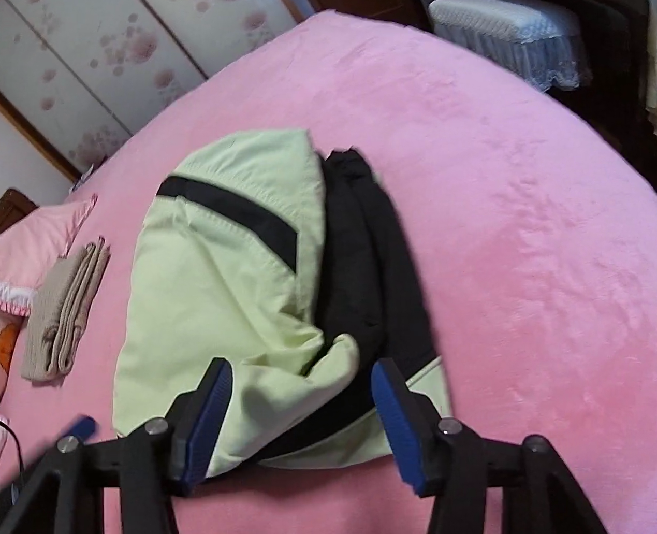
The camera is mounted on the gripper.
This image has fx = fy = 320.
Question: In terms of depth, which comes first from the camera: the spot at (181, 73) or the spot at (339, 283)?
Answer: The spot at (339, 283)

Question: Distance of the spot at (205, 516) from the lens?
Answer: 18.0 centimetres

Question: Looking at this photo, what's the depth of the spot at (471, 83)?
Answer: 33.7 centimetres

Question: Tell me how far into the scene the spot at (292, 38) sits, measured from the camera.
Answer: 91.4 centimetres

